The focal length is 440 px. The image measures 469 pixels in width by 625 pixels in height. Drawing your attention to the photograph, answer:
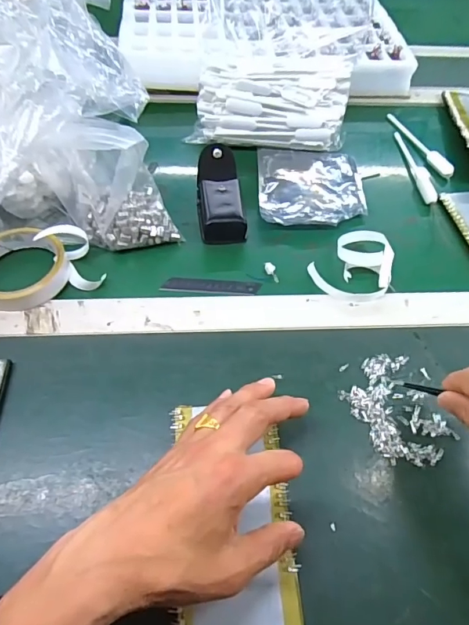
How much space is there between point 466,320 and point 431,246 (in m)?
0.099

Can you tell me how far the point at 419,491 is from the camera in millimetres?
345

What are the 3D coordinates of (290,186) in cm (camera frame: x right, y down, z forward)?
(6.6, -15.0, 52.2)

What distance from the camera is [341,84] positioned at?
54.2 cm

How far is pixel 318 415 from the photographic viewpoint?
374 mm

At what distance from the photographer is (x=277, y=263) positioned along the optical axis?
0.471 metres

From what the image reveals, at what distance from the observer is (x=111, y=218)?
0.461 m

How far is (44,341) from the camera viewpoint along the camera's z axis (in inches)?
15.70

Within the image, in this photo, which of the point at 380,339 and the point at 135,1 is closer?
the point at 380,339

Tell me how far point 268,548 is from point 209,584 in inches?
1.85

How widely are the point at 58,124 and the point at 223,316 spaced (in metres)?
0.217

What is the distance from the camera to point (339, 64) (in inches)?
21.16

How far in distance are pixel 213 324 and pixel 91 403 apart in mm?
129

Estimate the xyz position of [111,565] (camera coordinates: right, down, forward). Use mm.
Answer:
(-64, 131, 228)

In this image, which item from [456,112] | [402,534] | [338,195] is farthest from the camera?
[456,112]

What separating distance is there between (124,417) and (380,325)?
0.252m

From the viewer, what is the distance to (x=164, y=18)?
2.212 ft

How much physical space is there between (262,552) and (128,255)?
322mm

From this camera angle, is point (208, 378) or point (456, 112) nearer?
point (208, 378)

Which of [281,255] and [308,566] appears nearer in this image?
[308,566]

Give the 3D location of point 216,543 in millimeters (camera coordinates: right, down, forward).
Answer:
(-10, 130, 246)

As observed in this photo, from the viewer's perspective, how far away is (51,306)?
16.61 inches

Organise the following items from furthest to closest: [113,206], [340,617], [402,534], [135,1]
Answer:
[135,1] > [113,206] > [402,534] > [340,617]
